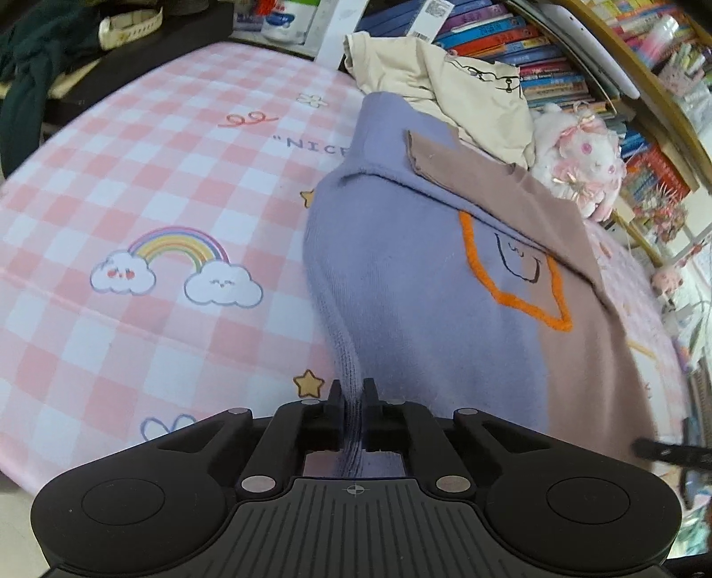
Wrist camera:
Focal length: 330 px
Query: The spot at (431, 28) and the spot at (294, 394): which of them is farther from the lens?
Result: the spot at (431, 28)
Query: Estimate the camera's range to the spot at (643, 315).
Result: 42.4 cm
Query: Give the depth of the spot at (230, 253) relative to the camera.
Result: 18.8 cm
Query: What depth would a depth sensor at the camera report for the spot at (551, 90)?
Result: 43.5 cm
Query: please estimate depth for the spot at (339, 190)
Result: 23.8 cm
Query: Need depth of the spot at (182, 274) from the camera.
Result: 16.8 cm
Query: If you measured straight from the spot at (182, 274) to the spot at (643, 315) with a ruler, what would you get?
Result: 65.3 cm
